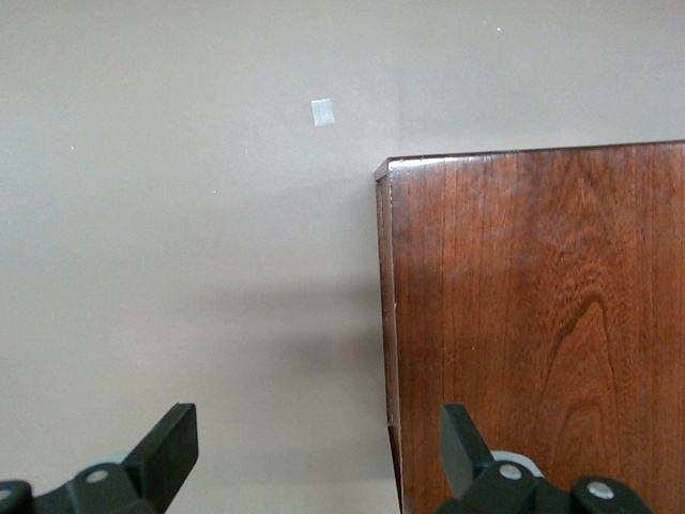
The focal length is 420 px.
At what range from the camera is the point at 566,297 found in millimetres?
324

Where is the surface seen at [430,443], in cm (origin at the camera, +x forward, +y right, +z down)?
(34.4, 7.1, 15.2)

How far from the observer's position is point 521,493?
0.10 metres

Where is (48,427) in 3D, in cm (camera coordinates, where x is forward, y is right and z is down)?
(56.9, -41.1, 23.0)

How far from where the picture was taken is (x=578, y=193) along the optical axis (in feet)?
1.02

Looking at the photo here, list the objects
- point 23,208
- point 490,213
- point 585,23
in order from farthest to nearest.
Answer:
point 23,208 → point 585,23 → point 490,213

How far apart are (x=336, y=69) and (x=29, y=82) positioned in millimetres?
374

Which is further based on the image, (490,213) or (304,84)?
(304,84)

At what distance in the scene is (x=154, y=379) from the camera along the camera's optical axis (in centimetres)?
55.8

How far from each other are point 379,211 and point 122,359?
39.4 centimetres

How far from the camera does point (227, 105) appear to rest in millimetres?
504

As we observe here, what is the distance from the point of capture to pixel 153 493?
11.8cm

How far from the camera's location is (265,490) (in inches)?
22.95

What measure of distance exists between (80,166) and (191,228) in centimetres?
15.6

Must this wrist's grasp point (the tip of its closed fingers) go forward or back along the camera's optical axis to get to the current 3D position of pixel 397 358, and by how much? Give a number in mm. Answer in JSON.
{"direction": "forward", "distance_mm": 169}

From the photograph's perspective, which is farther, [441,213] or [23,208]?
[23,208]

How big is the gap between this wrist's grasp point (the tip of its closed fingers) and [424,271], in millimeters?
181

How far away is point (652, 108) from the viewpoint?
503mm

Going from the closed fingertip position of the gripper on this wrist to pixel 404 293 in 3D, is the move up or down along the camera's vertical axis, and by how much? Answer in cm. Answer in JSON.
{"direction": "up", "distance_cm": 3.7}

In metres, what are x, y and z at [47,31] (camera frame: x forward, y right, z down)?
(0.491, -0.355, -0.274)

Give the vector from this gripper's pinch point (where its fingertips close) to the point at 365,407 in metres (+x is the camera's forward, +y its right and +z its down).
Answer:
(0.398, 0.037, 0.136)

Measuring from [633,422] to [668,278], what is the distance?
122 millimetres

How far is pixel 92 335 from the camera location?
1.801ft

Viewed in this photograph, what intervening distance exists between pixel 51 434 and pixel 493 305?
613mm

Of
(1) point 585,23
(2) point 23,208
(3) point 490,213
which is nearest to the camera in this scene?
(3) point 490,213

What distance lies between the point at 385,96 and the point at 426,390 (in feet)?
1.14
